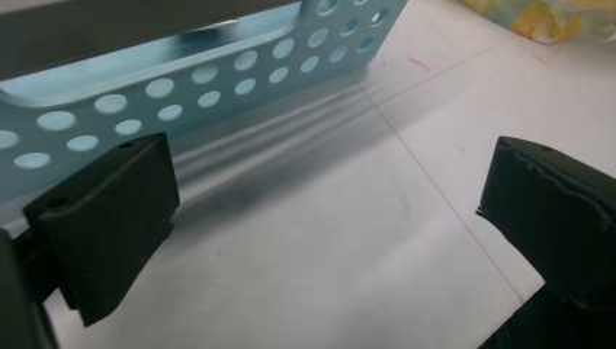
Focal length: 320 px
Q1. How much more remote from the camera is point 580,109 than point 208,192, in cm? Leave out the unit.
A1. 5.1

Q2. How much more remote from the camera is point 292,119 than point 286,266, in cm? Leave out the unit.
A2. 2.5

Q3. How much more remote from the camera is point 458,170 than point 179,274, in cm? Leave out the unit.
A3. 3.6

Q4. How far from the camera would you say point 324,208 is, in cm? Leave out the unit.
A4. 13.4

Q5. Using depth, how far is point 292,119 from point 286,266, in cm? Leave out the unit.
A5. 6.6

